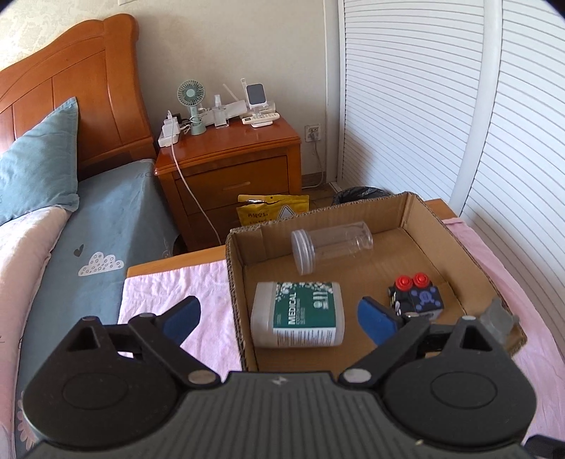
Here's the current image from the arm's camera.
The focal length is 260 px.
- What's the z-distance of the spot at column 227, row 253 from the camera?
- It's 0.272 metres away.
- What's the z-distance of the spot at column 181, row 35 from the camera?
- It's 0.751 metres away.
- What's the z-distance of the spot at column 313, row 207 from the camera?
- It's 1.310 metres away.
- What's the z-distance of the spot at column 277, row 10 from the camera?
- It's 0.779 metres away.
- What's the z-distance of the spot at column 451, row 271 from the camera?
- It's 0.266 metres away.
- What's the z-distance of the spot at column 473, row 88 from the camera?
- It's 0.417 metres away.
